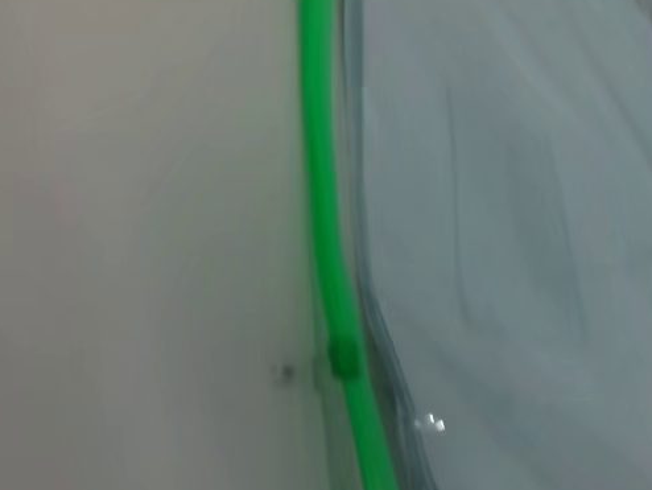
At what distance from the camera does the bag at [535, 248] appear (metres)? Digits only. 0.312
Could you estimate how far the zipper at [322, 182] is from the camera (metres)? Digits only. 0.258
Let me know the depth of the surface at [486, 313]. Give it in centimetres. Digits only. 28.3
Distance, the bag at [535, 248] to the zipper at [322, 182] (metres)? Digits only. 0.101
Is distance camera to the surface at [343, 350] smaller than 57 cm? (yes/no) yes
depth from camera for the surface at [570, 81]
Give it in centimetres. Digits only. 37.0
